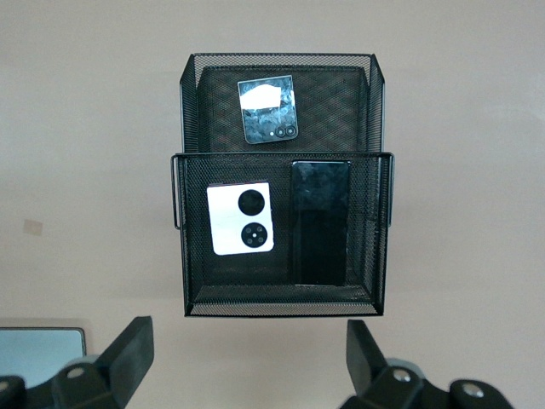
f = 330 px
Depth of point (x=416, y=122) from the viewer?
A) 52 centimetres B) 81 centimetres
A
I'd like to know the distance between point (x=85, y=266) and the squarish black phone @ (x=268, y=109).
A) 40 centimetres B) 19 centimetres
A
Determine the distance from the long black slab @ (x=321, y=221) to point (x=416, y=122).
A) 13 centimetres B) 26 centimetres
B
